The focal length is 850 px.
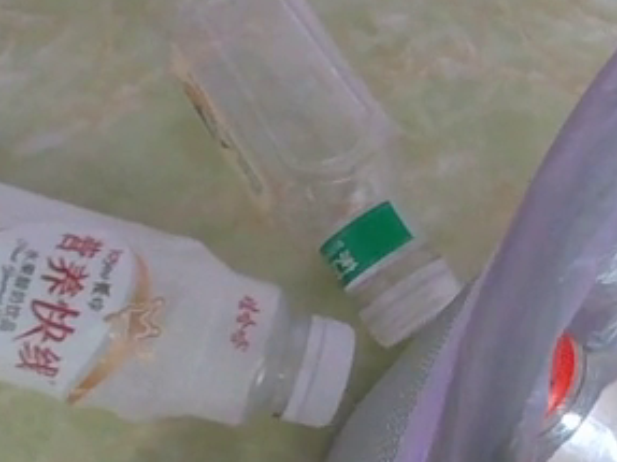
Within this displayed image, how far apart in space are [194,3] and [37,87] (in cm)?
8.2

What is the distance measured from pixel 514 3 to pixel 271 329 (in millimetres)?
232

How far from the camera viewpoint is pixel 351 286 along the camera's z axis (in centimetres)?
33.8

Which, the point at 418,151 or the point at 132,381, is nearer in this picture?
the point at 132,381

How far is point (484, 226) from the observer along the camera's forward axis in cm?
38.8

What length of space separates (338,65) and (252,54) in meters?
0.034

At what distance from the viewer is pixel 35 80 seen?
37.8 centimetres

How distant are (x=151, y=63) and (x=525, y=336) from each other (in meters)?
0.333

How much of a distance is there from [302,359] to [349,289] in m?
0.044

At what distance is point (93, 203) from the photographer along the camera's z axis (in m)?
0.366

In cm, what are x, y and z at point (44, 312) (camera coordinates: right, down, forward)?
(-8.4, 2.6, 28.6)

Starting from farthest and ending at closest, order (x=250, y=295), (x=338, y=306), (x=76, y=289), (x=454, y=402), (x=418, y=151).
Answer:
1. (x=418, y=151)
2. (x=338, y=306)
3. (x=250, y=295)
4. (x=76, y=289)
5. (x=454, y=402)

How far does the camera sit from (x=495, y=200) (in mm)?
393

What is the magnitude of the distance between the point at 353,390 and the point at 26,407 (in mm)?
125

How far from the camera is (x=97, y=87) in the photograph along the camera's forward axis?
0.382m

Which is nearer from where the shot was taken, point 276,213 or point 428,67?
point 276,213

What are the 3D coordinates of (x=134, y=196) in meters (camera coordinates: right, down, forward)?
(-0.072, -0.015, 0.369)

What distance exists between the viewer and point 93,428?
340 mm

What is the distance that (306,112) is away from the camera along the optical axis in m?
0.336

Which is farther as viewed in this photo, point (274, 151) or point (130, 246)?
point (274, 151)

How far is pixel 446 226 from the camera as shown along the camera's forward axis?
38.5cm

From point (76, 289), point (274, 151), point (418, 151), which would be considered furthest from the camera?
point (418, 151)

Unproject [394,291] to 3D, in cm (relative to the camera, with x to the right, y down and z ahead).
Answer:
(3.4, 2.4, 33.2)
